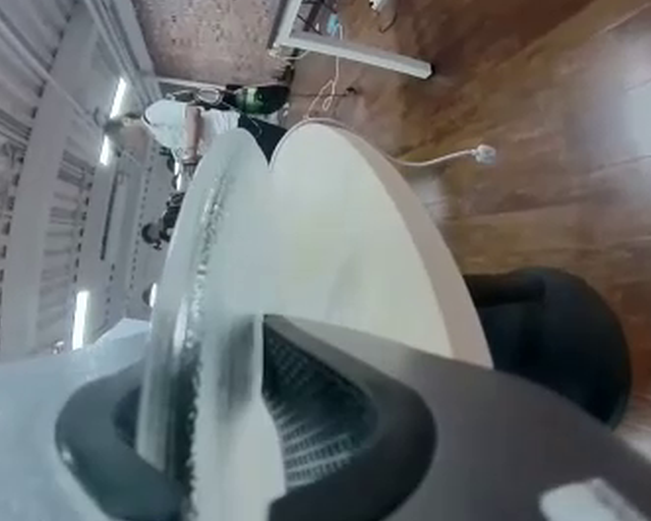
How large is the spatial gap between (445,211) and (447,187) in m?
0.09

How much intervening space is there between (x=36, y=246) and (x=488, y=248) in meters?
3.27

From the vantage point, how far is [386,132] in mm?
1469

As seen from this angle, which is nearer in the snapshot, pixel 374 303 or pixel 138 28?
pixel 374 303

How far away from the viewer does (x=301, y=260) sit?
35.9 cm

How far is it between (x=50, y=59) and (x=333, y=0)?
291.5 centimetres

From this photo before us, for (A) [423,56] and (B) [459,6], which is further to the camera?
(A) [423,56]

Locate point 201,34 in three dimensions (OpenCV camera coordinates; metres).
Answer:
(-1.466, -2.795, 2.753)

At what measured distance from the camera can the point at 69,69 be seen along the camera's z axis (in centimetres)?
180.1

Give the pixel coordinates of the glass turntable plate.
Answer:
[203, 309]

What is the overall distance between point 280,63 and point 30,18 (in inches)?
122.57

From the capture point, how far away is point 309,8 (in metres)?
2.46

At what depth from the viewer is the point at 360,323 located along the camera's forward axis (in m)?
0.22

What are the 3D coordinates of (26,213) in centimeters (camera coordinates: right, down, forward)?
(-270.4, -25.0, 186.4)

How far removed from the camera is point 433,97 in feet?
3.65

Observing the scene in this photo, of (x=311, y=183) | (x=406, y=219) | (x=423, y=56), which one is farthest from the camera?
(x=423, y=56)

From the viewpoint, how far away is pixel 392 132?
1414mm

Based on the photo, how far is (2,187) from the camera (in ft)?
5.21
